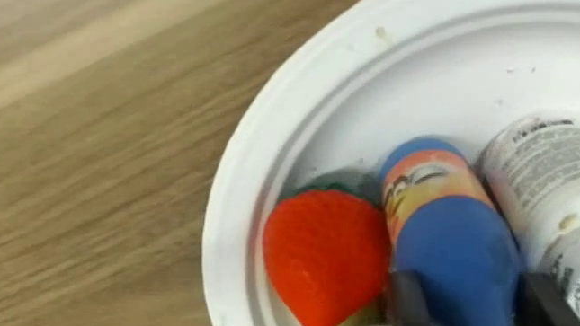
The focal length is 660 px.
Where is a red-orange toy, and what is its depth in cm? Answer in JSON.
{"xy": [326, 233], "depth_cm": 19.9}
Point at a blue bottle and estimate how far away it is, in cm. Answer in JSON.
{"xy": [450, 234], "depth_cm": 17.0}
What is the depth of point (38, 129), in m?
0.22
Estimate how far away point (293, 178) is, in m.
0.23
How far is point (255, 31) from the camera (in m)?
0.21
